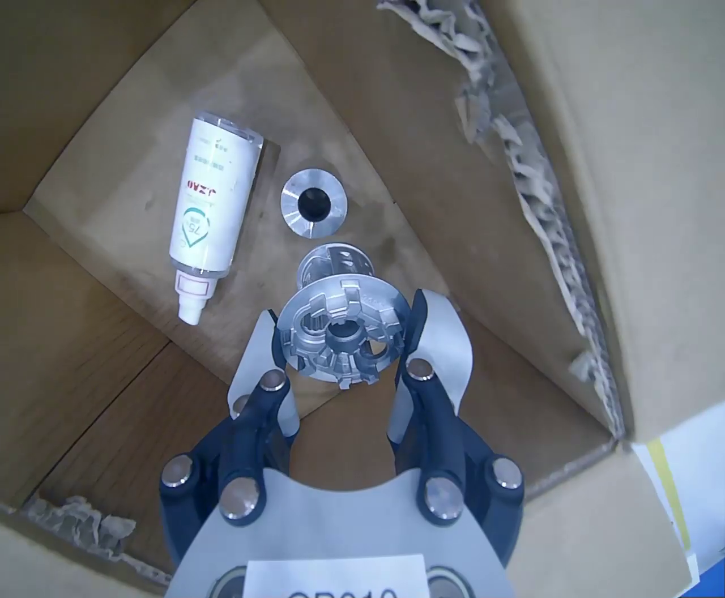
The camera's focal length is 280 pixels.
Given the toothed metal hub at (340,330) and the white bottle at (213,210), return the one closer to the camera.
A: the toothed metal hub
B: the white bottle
A: the toothed metal hub
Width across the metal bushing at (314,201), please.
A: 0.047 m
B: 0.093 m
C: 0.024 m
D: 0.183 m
A: 0.047 m
